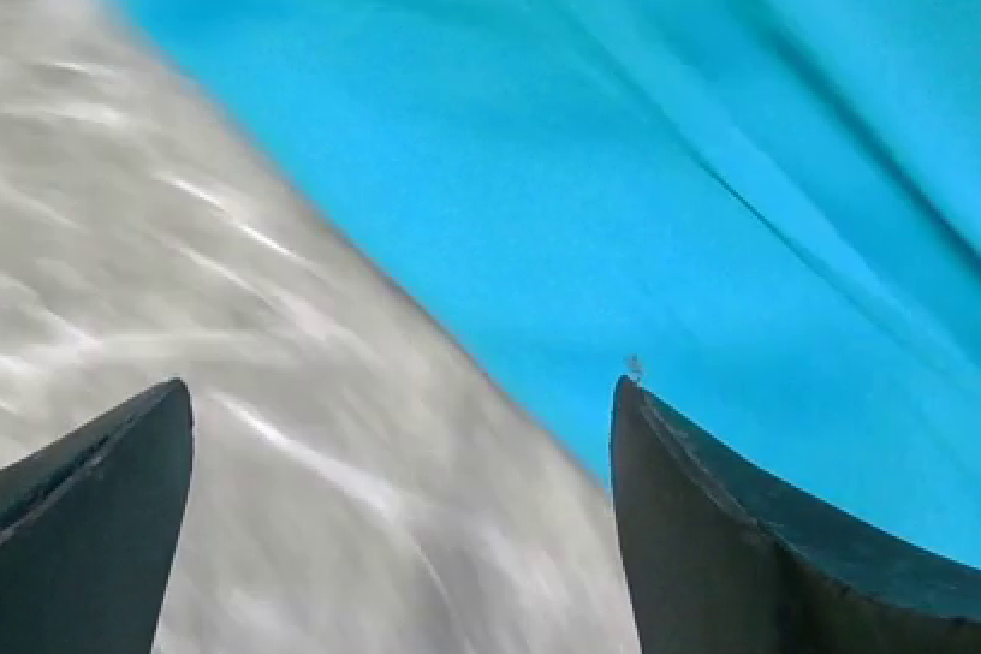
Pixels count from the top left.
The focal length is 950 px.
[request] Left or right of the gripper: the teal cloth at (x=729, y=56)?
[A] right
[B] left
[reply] A
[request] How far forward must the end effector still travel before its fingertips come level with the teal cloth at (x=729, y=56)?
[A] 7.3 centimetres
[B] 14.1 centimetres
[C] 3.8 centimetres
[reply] B
